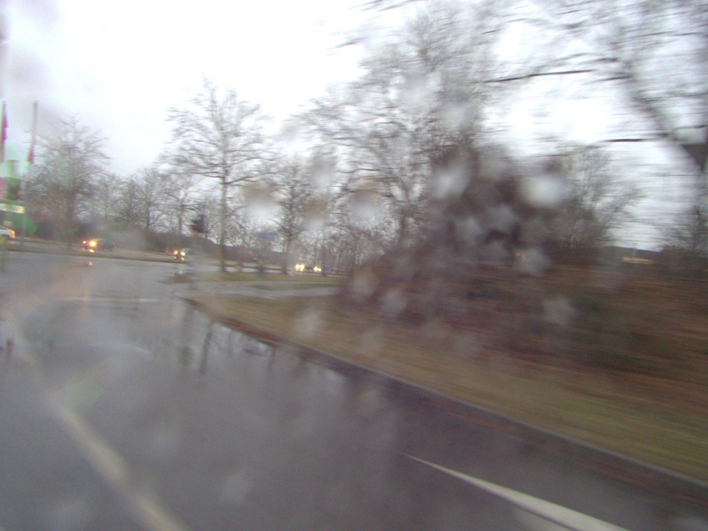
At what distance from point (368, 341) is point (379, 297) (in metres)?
2.91

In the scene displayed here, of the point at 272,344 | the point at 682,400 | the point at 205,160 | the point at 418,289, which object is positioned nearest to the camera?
the point at 682,400

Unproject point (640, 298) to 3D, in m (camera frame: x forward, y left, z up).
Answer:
(8.79, -5.90, -0.65)

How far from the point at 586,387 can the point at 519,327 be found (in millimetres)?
1870

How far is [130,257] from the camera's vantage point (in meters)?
40.7

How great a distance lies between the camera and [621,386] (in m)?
6.49

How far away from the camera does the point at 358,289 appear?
1318cm

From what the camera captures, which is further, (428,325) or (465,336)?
(428,325)

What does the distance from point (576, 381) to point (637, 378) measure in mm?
889

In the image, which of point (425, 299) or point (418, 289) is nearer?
point (425, 299)

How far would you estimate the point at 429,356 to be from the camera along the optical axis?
782 cm

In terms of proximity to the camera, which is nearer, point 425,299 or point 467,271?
point 425,299

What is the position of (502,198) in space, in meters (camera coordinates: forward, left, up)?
(13.02, -4.48, 1.94)

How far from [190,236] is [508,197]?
1942cm

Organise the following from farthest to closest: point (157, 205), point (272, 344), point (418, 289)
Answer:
1. point (157, 205)
2. point (418, 289)
3. point (272, 344)

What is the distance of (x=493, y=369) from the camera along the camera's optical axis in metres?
7.30

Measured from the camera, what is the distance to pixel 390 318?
10.4 metres

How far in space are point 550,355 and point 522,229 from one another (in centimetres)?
880

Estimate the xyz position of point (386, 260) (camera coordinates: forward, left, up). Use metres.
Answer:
(12.87, -0.96, 0.14)

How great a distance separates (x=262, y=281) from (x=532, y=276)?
61.8ft

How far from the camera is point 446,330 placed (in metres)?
9.08

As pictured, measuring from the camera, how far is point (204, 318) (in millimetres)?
11198

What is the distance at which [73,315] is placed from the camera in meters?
9.10
